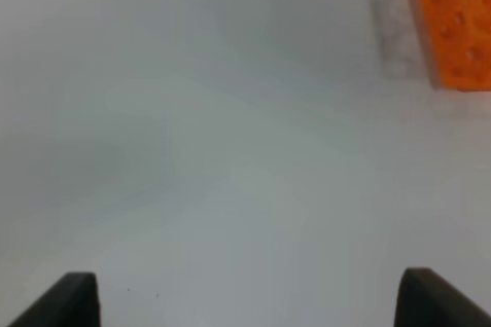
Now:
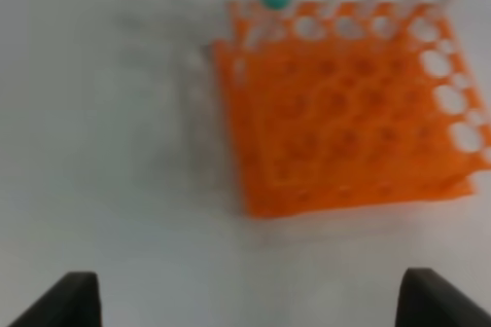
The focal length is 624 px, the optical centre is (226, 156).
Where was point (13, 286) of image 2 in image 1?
[224, 119]
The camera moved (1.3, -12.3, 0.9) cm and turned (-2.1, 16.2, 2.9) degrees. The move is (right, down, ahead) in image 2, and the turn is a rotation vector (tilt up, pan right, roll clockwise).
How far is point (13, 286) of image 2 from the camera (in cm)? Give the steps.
Match in image 1: (224, 119)
Lens distortion: small
With the camera's turn undone = (224, 119) rotated by (2.1, -16.2, -2.9) degrees = (40, 99)
Disparity in y = 99 - 286 = -187 px
Pixels from centre = 99 - 156 = -57 px
Depth = (focal length * move down - pixels from centre * move ahead) / disparity = (624 * (-12.3) - (-57) * 0.9) / (-187) = (-7675.2 - (-51.3)) / (-187) = -7623.9 / (-187) = 40.8 cm
